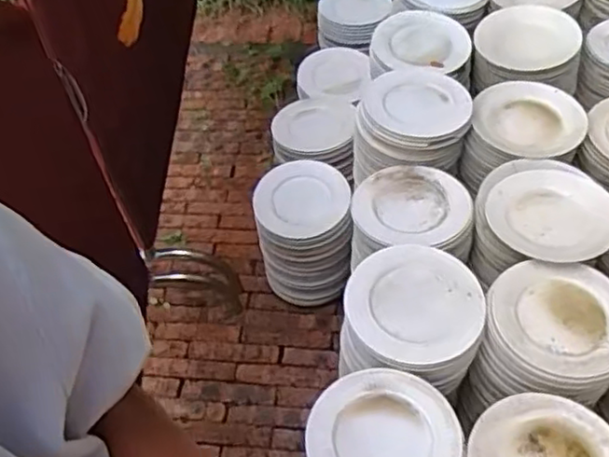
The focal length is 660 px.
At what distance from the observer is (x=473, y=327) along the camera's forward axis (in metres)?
1.08

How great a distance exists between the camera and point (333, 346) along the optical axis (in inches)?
64.40

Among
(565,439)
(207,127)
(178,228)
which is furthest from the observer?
(207,127)

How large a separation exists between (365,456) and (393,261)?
34.3 cm

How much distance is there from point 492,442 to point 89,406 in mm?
773

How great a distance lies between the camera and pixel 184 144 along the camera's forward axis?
2.10 meters

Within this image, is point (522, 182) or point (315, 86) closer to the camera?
point (522, 182)

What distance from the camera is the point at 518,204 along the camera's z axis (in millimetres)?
1229

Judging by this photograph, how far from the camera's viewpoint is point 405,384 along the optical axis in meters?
1.04

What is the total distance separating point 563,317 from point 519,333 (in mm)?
88

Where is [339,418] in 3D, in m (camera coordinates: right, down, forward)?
(0.052, 0.288, 1.001)

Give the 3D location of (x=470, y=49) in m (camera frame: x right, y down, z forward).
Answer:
(0.375, -0.404, 1.493)

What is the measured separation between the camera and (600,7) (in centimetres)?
164.7

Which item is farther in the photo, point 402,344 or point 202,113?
point 202,113

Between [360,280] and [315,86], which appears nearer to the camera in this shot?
[360,280]

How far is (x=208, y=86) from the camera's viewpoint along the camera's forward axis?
226.8 centimetres

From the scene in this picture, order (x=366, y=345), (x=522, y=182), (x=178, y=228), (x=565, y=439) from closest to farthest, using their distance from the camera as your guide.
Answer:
(x=565, y=439) < (x=366, y=345) < (x=522, y=182) < (x=178, y=228)

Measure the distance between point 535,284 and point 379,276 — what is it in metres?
0.27

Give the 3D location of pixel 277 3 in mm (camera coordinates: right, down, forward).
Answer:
(-104, -869, 2549)

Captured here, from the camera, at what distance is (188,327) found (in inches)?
65.98

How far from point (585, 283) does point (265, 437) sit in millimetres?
780

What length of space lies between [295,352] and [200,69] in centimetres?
114.9

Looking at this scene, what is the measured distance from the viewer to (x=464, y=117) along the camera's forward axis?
136.8 centimetres
